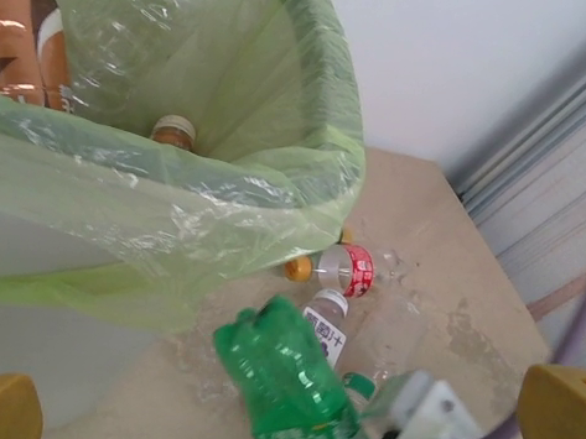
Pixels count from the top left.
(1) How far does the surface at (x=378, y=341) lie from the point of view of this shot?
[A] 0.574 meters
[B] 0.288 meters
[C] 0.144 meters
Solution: A
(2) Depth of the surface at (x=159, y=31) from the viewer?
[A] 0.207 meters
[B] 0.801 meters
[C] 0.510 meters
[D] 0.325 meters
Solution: D
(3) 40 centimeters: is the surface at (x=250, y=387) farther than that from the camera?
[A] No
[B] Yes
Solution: A
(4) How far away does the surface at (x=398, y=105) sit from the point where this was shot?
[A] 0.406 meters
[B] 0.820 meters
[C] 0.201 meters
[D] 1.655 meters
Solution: B
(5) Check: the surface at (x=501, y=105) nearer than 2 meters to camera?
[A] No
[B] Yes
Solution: B
